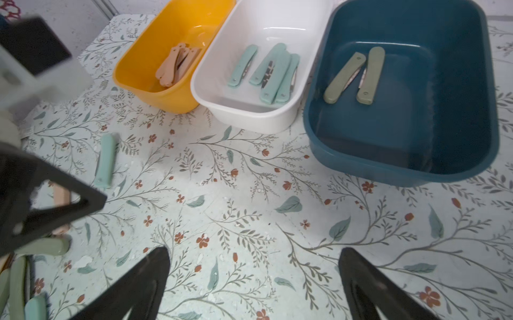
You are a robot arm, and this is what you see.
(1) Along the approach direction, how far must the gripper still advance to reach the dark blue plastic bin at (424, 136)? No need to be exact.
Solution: To be level with the dark blue plastic bin at (424, 136), the gripper must still advance 6 in.
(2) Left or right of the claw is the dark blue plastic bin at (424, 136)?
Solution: From the hand's current position, the dark blue plastic bin at (424, 136) is to the right.
